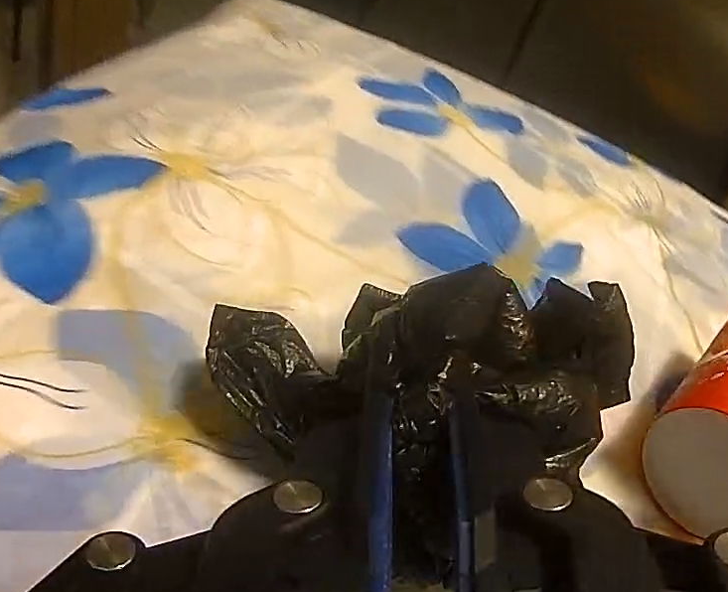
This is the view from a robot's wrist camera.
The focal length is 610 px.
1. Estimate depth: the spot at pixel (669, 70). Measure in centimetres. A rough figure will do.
Approximately 72 centimetres
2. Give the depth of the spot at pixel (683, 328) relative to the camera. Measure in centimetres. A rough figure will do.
Approximately 26 centimetres
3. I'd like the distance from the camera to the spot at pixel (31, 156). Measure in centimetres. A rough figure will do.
Approximately 22 centimetres
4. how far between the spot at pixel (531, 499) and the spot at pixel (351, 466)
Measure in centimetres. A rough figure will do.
Approximately 3 centimetres
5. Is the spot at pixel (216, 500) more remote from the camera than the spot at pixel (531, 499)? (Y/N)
Y
